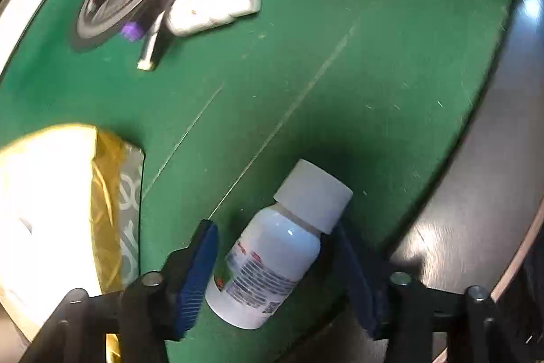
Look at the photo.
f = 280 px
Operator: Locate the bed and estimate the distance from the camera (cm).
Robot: No bed in view, so I can't say.
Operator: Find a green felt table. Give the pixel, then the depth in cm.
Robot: column 334, row 74, 15.0 centimeters
